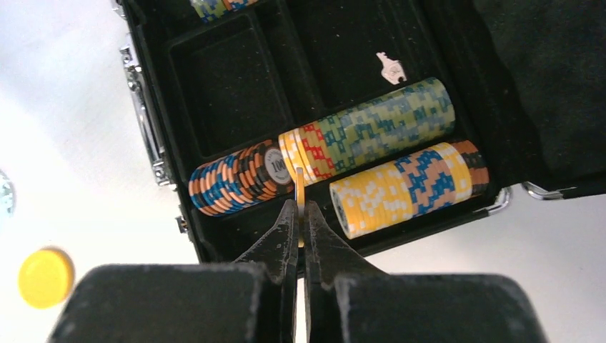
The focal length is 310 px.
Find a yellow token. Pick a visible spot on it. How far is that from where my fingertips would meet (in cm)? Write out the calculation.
Where the fingertips would meet: at (302, 206), depth ≈ 14.9 cm
Yellow token: at (47, 269), depth ≈ 26.7 cm
Forward = object depth − fingertip depth = 26.7 − 14.9 = 11.8 cm
Right of the fingertips ≈ -22.5 cm
Down from the fingertips ≈ 6.9 cm
Total distance = √(forward² + right² + down²) = √(11.8² + (-22.5)² + 6.9²) = 26.3 cm
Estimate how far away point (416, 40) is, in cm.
21.0
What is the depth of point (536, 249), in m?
0.21
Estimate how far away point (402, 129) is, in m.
0.19
